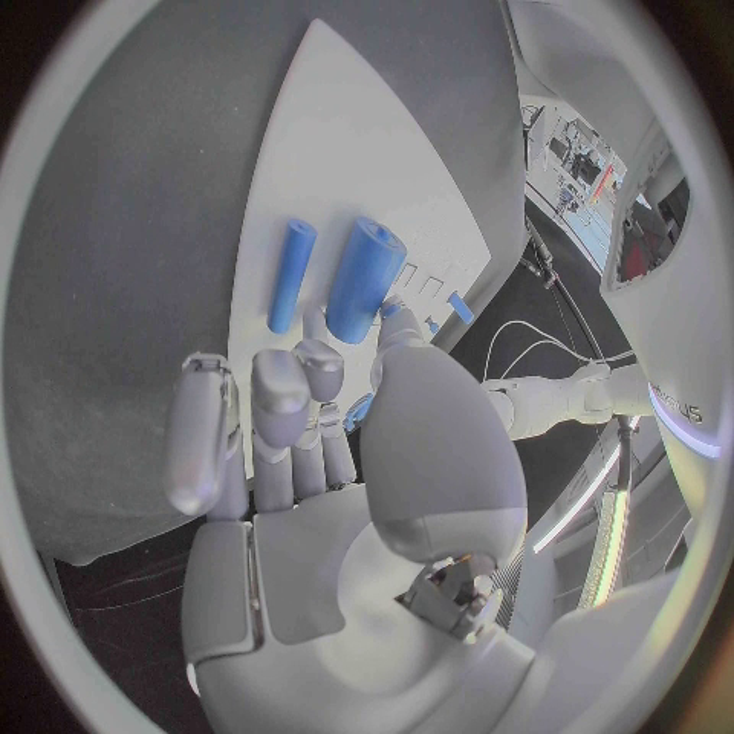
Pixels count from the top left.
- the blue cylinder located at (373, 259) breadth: 3cm
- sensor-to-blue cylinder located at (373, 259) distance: 10cm
